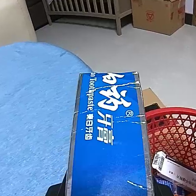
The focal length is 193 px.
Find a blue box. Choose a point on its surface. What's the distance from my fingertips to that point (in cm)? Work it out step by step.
Where the fingertips would meet: at (106, 168), depth ≈ 13.1 cm
Blue box: at (111, 146), depth ≈ 9.0 cm
Ahead = object depth − fingertip depth = 9.0 − 13.1 = -4.1 cm
Right of the fingertips ≈ 0.2 cm
Down from the fingertips ≈ -2.2 cm
Distance = √(ahead² + right² + down²) = √((-4.1)² + 0.2² + (-2.2)²) = 4.7 cm
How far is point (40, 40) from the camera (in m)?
2.112
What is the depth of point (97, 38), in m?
1.856
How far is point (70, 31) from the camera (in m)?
2.116
